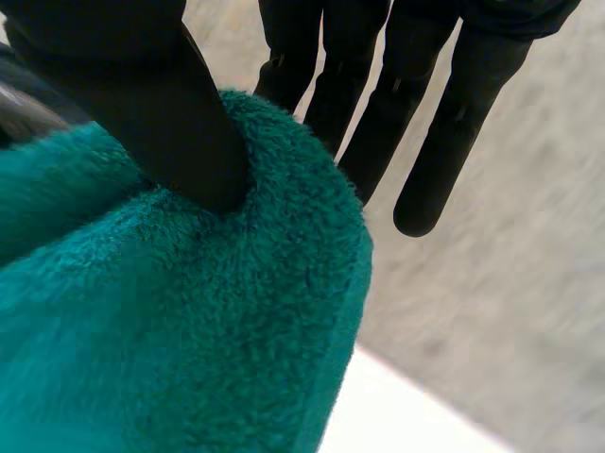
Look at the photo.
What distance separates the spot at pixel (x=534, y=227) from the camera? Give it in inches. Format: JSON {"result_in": 19.9}
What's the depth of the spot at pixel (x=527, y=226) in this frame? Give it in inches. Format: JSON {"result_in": 20.0}
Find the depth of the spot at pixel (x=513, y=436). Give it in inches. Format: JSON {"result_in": 20.2}
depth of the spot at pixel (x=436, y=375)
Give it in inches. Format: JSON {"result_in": 21.9}
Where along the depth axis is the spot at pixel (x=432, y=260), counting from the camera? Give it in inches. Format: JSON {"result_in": 22.1}
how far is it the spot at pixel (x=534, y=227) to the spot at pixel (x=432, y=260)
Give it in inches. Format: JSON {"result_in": 5.6}
